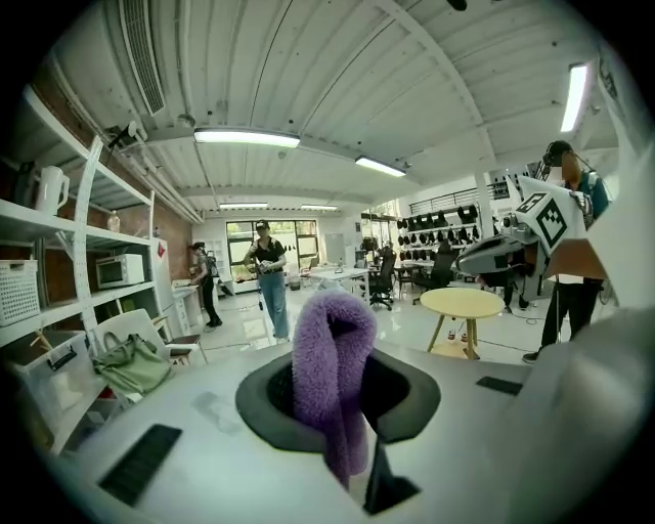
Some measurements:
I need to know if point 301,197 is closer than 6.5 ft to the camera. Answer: No.
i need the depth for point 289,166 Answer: 8.8 ft.
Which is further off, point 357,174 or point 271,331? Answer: Point 357,174.
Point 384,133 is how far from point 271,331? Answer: 11.6 ft.
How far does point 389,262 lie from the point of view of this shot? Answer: 9.0 ft.
